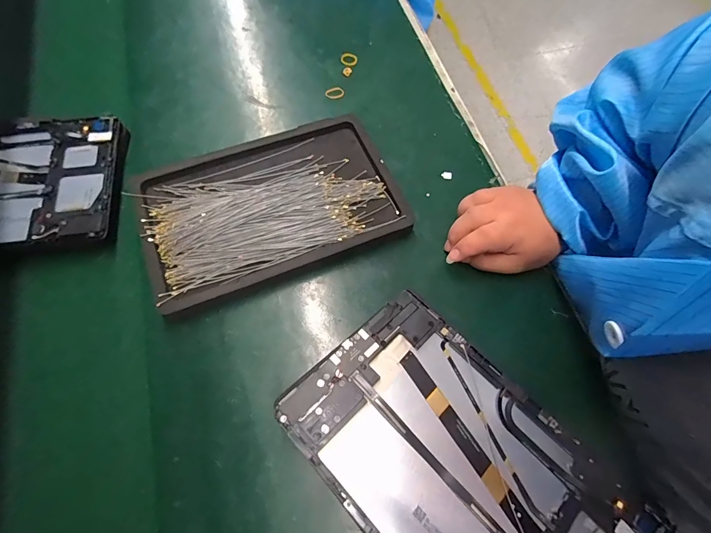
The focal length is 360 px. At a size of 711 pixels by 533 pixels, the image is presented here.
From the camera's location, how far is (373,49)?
0.492 metres

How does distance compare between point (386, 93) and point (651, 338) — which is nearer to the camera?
point (651, 338)

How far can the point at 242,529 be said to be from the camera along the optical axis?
0.888ft

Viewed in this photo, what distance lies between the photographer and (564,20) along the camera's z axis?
5.969 feet

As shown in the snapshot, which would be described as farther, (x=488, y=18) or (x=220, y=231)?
(x=488, y=18)

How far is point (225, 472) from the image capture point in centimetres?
28.4

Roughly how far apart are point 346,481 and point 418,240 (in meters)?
0.224

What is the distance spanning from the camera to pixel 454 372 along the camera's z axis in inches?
11.38

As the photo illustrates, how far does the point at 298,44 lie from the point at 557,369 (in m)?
0.491

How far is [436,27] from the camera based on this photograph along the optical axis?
185.7 centimetres

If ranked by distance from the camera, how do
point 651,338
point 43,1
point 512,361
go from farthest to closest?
point 43,1 → point 512,361 → point 651,338

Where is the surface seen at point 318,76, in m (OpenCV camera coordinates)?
(-0.047, -0.243, 0.460)

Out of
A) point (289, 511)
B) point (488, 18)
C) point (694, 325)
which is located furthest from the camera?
point (488, 18)

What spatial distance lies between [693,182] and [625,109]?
0.100 meters

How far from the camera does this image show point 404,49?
49.8cm

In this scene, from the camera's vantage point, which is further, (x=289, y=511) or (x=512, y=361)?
(x=512, y=361)

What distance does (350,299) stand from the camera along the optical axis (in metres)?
0.344

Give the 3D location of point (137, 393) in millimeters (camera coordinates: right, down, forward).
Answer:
(-187, 109, 307)

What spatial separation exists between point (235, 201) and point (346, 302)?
0.489ft

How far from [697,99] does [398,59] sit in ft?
1.202

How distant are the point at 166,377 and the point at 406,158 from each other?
12.90 inches

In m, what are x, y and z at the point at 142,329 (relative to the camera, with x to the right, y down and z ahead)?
(-0.193, 0.057, 0.325)

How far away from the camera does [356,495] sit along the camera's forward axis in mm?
243
